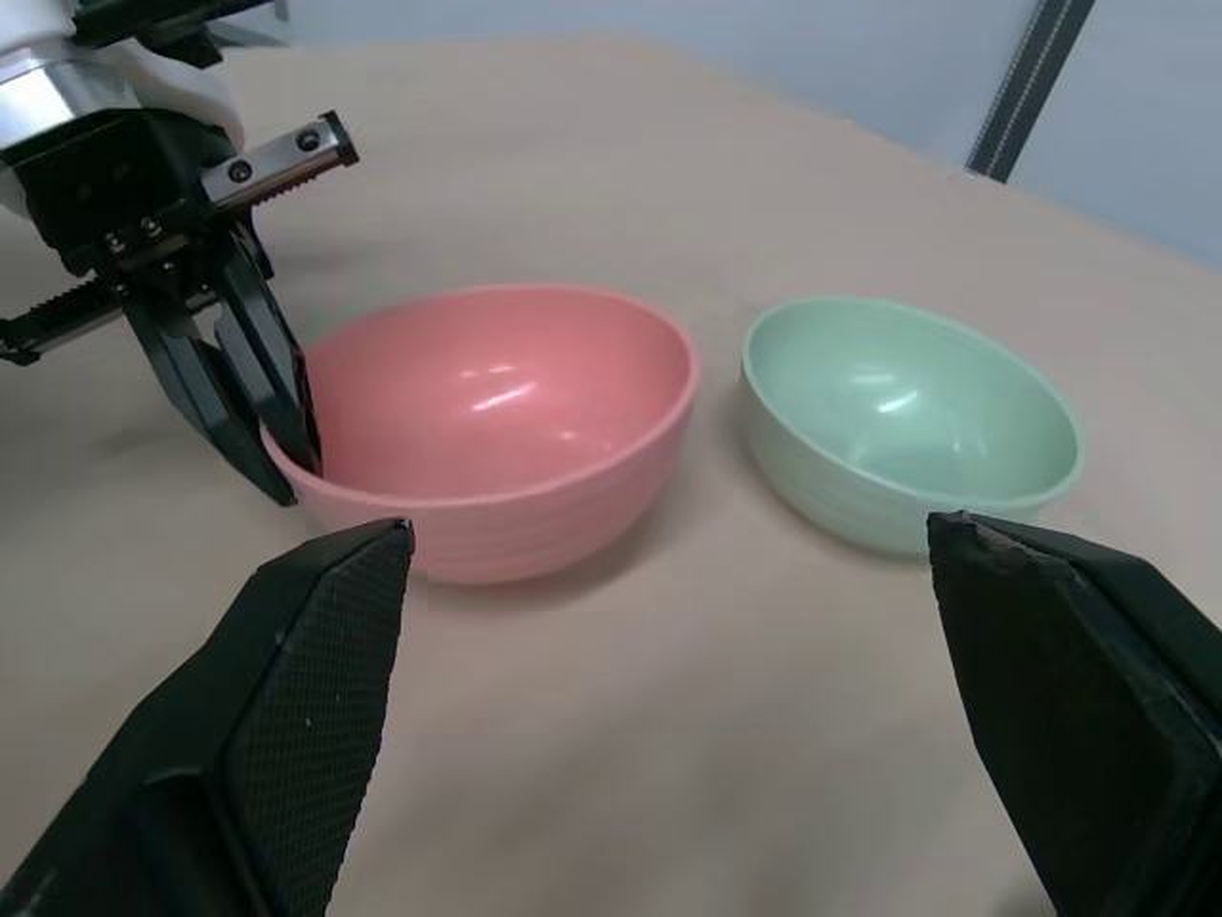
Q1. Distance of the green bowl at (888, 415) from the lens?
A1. About 0.319 m from the camera.

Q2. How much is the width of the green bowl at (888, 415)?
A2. I'd put it at 0.113 m.

